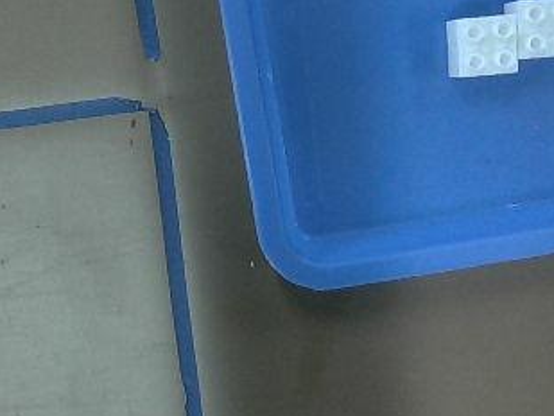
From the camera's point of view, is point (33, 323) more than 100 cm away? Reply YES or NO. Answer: NO
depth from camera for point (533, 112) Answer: ~49.5 cm
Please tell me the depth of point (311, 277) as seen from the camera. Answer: ~46.5 cm
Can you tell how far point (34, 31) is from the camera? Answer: ~45.8 cm
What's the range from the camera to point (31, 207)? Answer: ~47.3 cm
